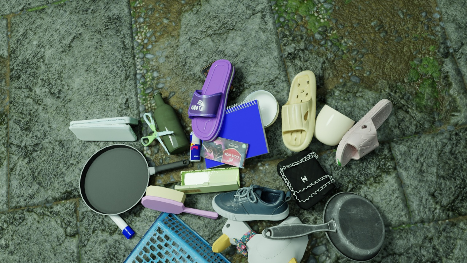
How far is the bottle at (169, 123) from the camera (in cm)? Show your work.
Edge pixels: (155, 93), (180, 152)
True span ≈ 20.5 cm
Span in the image = sqrt((180 - 155)^2 + (152 - 93)^2) = 64 px
Focal length ≈ 330 px
Depth = focal length * true span / span in the image = 330 * 20.5 / 64 = 105.7 cm
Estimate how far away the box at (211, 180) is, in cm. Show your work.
Edge pixels: (174, 186), (239, 180)
True span ≈ 19.8 cm
Span in the image = sqrt((239 - 174)^2 + (186 - 180)^2) = 65 px
Depth = focal length * true span / span in the image = 330 * 19.8 / 65 = 100.5 cm
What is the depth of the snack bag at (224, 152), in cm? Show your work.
Edge pixels: (201, 145), (245, 155)
True span ≈ 13.6 cm
Span in the image = sqrt((245 - 201)^2 + (155 - 145)^2) = 45 px
Depth = focal length * true span / span in the image = 330 * 13.6 / 45 = 99.7 cm
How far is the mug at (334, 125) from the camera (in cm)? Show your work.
Edge pixels: (316, 118), (344, 134)
True span ≈ 9.6 cm
Span in the image = sqrt((344 - 316)^2 + (134 - 118)^2) = 32 px
Depth = focal length * true span / span in the image = 330 * 9.6 / 32 = 99.0 cm
